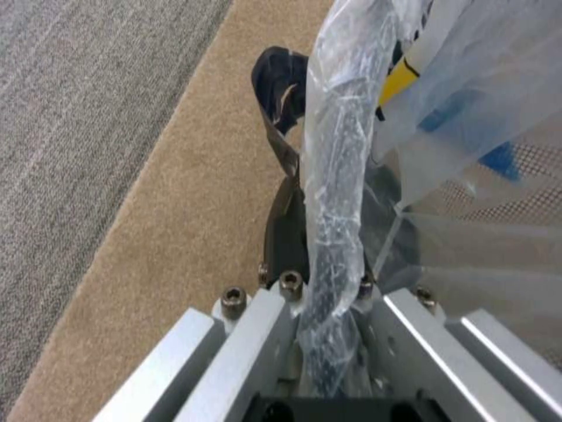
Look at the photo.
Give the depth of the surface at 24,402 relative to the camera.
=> Maybe 31.0 centimeters.
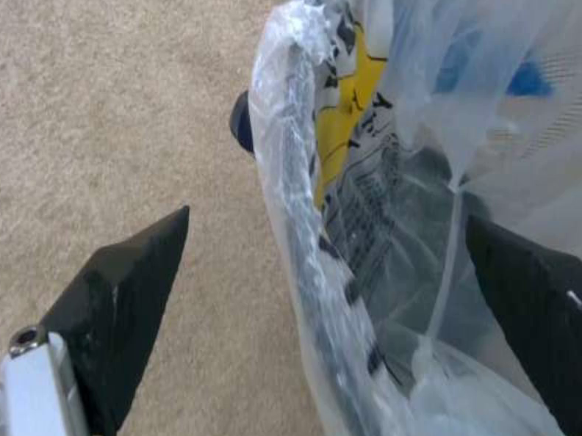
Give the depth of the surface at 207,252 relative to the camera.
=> Maybe 36.1 centimeters.
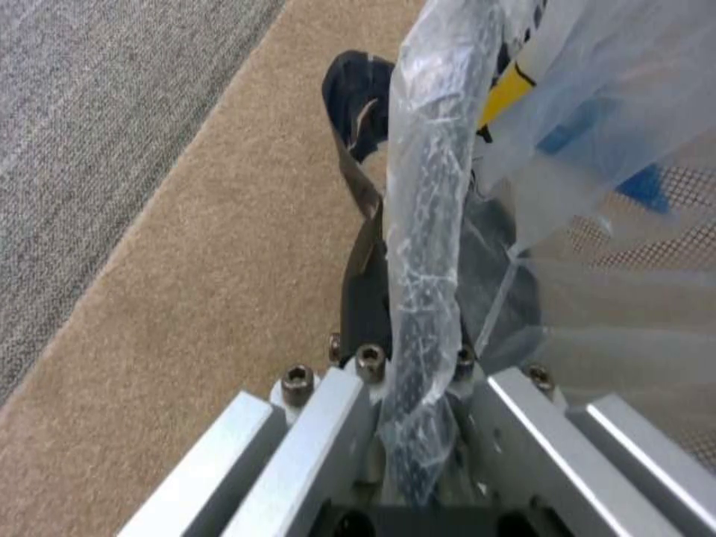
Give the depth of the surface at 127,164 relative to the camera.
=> Maybe 38.4 centimeters.
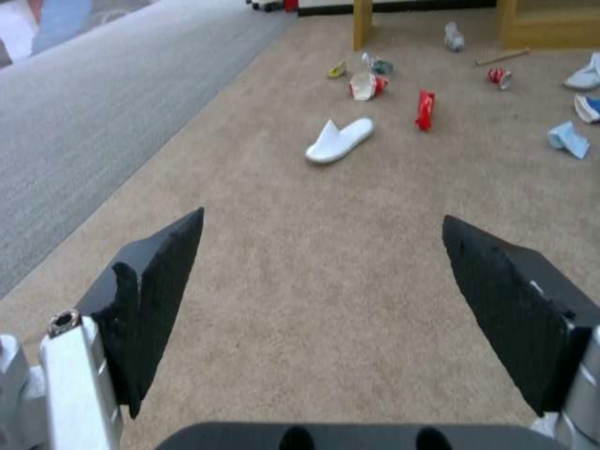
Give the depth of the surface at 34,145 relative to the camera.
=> Maybe 132.6 centimeters.
